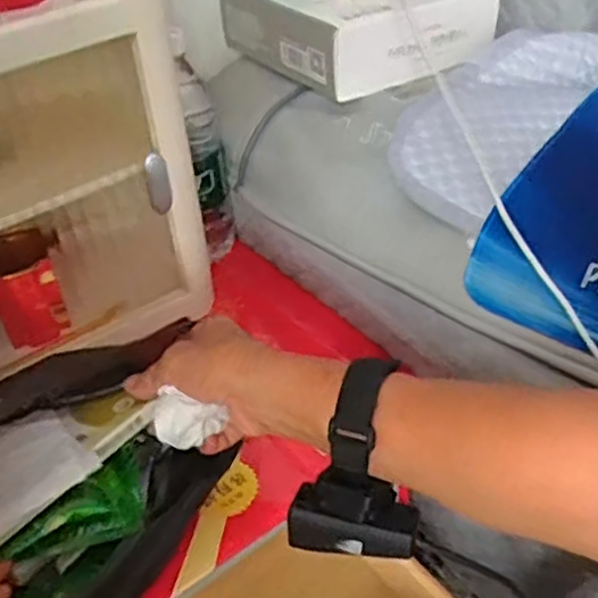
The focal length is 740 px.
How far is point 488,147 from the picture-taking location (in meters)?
0.593

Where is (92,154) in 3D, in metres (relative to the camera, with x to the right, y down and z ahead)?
(-0.192, -0.135, 0.698)

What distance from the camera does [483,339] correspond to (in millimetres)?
533

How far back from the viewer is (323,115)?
681mm

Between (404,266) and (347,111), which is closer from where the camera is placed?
(404,266)

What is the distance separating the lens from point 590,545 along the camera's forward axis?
330mm

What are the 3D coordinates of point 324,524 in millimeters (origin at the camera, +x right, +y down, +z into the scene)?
(14, 122, 403)

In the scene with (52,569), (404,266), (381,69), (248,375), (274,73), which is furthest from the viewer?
(274,73)

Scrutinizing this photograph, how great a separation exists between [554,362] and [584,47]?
34.0 centimetres

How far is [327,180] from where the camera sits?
0.642m

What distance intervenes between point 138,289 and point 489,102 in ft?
1.392

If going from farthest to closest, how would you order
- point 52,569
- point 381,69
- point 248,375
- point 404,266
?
point 381,69 → point 404,266 → point 52,569 → point 248,375

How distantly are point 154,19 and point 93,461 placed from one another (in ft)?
1.017

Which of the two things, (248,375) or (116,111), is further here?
(116,111)

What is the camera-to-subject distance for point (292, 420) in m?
0.429

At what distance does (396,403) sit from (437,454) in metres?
0.035

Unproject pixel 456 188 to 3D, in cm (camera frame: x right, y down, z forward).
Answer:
(12.5, -8.8, 58.2)

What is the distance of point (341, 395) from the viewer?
40.5cm

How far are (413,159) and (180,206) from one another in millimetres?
196

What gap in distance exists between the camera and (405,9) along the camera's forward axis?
69.8cm

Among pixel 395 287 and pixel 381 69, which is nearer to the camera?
pixel 395 287

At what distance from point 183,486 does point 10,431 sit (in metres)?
0.124

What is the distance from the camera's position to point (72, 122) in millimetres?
680
